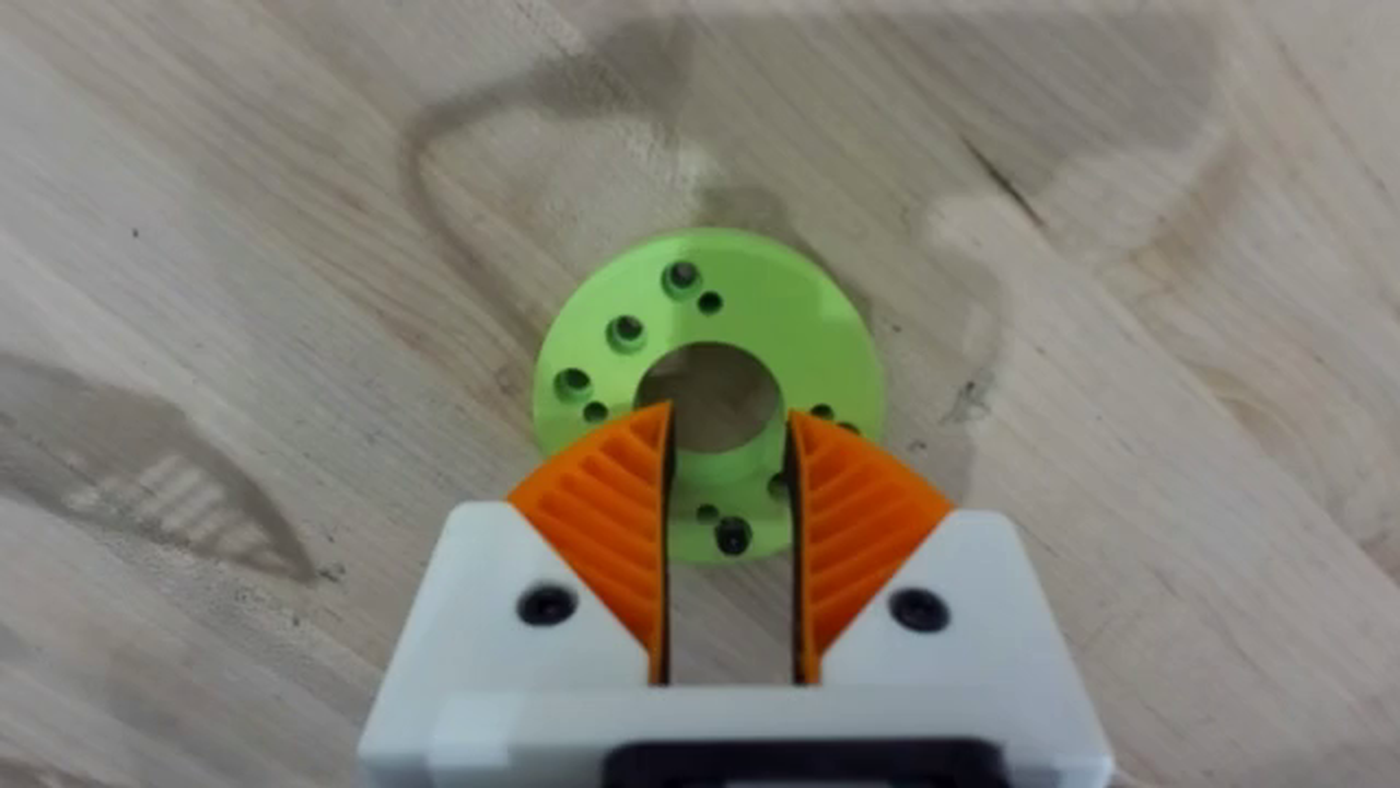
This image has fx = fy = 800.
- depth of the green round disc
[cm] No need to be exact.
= 19
